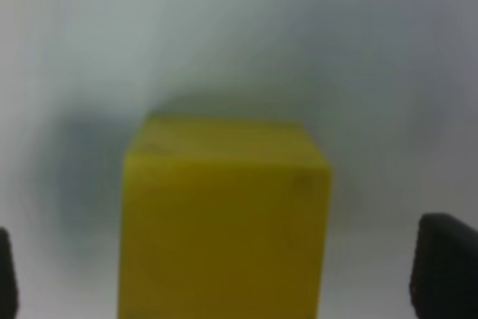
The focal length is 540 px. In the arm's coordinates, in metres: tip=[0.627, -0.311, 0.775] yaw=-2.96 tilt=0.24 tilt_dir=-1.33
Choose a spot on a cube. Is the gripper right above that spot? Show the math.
Cube: pixel (224, 222)
Spot straight below the gripper: (207, 252)
Offset right in the picture ≈ 0.004 m
Offset up in the picture ≈ 0.009 m
Picture right, in the arm's axes = (cos(yaw), sin(yaw)) = (cos(-2.96), sin(-2.96)) = (-0.984, -0.181)
Picture up, in the arm's axes = (-sin(yaw), cos(yaw)) = (0.181, -0.984)
Move = offset right * picture right + offset up * picture up = 0.004 * (-0.984, -0.181) + 0.009 * (0.181, -0.984) = (-0.002, -0.010) m
New position = tip + move = (0.627, -0.311) + (-0.002, -0.010) = (0.625, -0.321) m
Length of the move = sqrt((-0.002)^2 + (-0.010)^2) = 0.010 m
Lined up (within 0.02 m)? 0.010 < 0.02, so yes
